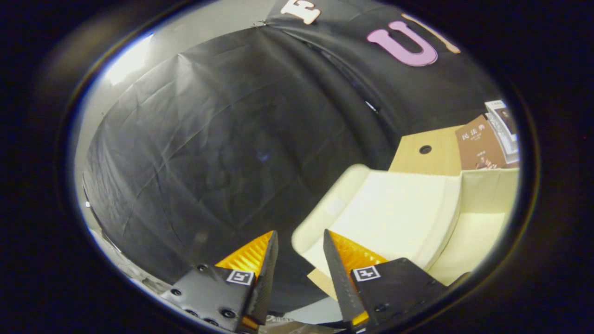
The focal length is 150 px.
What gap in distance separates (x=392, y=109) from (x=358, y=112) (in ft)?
0.759

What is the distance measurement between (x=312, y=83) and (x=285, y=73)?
0.137 m

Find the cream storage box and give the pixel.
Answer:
[394,213]

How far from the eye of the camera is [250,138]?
491 mm

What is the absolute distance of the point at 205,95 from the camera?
433mm

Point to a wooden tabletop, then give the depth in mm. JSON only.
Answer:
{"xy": [424, 153], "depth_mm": 436}

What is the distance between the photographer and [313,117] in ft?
1.922

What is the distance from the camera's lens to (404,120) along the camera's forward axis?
2.177 feet

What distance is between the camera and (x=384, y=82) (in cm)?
57.4

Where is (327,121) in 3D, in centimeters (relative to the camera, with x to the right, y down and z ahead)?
(11.6, -25.3, 60.9)

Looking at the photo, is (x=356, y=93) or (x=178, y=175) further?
(x=356, y=93)

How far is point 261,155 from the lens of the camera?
502 millimetres

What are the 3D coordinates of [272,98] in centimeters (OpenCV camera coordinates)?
(-11.0, -33.9, 52.7)

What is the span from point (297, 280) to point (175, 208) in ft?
1.953

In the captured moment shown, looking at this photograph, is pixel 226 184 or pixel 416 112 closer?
pixel 226 184

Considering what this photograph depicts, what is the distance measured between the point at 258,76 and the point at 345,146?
52.8cm

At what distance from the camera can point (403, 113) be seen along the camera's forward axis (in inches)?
25.11

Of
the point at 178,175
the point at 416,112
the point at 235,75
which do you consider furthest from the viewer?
the point at 416,112

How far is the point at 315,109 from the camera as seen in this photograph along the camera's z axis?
0.591 metres
